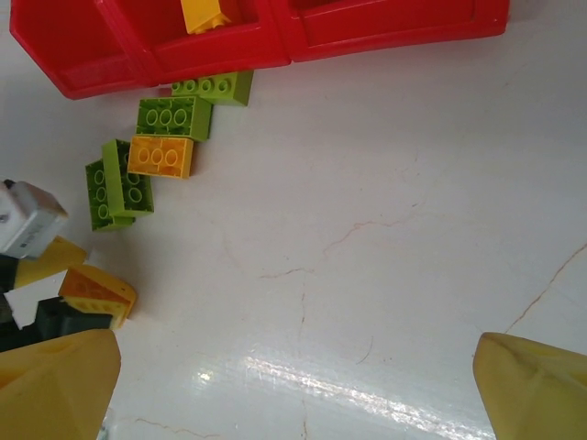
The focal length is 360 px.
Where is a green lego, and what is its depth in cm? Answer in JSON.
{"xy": [129, 190], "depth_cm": 30.5}
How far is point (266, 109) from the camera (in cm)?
27.1
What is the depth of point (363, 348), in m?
0.232
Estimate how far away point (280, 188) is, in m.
0.264
